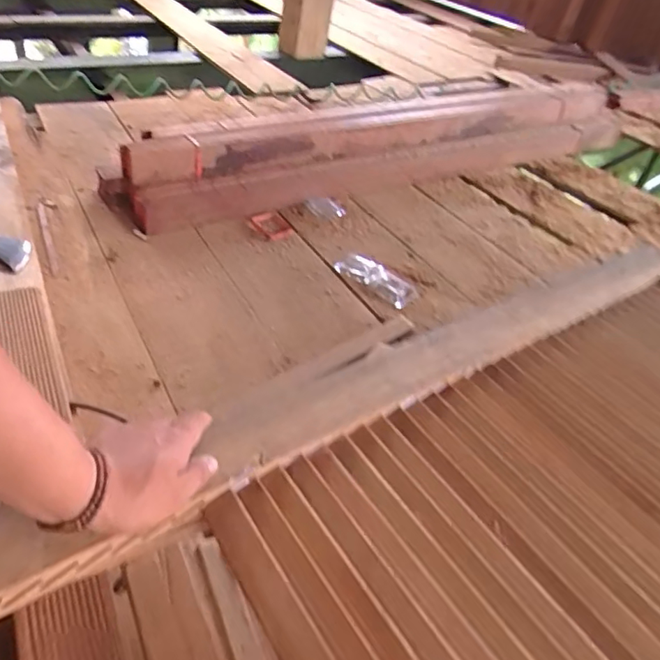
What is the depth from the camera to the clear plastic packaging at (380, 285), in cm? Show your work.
Edges: (340, 259), (411, 302)
Actual size parallel to the image plane ≈ 15.2 cm
Apparent size = √((411 − 340)² + (302 − 259)²) = 83 px
Focal length ≈ 550 px
Distance = focal length × actual size ÷ apparent size = 550 × 15.2 ÷ 83 = 100.7 cm
